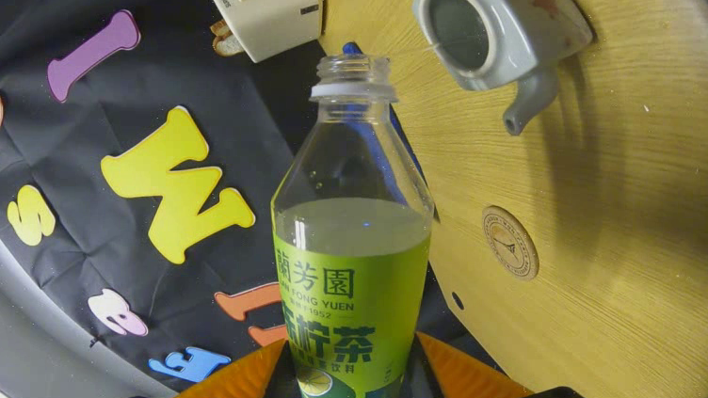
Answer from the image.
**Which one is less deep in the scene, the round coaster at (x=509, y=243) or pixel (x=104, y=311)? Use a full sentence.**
Comparing how far the round coaster at (x=509, y=243) and pixel (x=104, y=311) are from the camera, the nearer is the round coaster at (x=509, y=243).

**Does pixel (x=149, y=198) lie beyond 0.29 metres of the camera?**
yes

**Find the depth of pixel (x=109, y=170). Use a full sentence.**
The depth at pixel (x=109, y=170) is 0.557 metres.

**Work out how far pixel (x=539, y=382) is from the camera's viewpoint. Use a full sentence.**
Pixel (x=539, y=382) sits 0.317 metres from the camera.

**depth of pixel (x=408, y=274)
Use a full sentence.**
Pixel (x=408, y=274) is at a depth of 0.092 metres.

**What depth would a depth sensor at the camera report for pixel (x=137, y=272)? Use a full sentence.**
Looking through the camera, pixel (x=137, y=272) is about 0.651 metres away.

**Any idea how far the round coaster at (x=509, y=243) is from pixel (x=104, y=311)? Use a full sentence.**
The real-world distance between the round coaster at (x=509, y=243) and pixel (x=104, y=311) is approximately 1.115 metres.

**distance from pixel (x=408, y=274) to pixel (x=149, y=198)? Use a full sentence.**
The actual distance between pixel (x=408, y=274) and pixel (x=149, y=198) is close to 0.724 metres.

